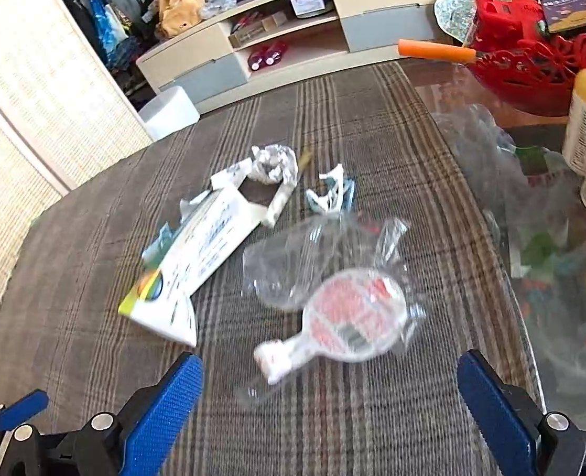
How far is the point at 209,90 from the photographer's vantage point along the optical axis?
1.490 m

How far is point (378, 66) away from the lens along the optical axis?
0.446 meters

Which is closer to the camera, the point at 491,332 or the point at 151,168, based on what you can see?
the point at 491,332

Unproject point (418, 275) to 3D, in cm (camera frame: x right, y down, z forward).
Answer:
(9.0, 2.6, 22.1)

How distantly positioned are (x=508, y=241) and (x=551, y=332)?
115 millimetres

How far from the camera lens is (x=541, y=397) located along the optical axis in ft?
0.431

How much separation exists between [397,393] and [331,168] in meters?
0.228

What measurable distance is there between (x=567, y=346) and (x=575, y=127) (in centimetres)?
20.1

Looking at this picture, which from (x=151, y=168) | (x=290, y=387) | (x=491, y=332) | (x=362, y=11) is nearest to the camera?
(x=491, y=332)

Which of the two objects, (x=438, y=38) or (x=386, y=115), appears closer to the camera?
(x=386, y=115)

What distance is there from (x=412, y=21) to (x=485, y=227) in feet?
4.463

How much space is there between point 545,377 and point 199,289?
1.127 ft

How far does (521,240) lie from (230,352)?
12.39 inches

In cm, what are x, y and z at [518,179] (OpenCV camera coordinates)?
(29.5, -8.6, 34.8)

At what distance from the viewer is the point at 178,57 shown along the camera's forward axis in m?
1.337

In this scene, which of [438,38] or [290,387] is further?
[438,38]

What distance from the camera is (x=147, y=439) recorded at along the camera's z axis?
0.222 feet

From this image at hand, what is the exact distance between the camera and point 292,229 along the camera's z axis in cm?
25.9

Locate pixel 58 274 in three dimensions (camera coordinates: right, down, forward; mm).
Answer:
(-411, 51, 451)

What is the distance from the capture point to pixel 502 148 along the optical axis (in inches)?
15.31

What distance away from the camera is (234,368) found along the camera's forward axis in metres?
0.231

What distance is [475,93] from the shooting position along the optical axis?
95.4 centimetres

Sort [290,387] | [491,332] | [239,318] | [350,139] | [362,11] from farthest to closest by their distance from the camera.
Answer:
[362,11] > [350,139] > [239,318] > [290,387] > [491,332]
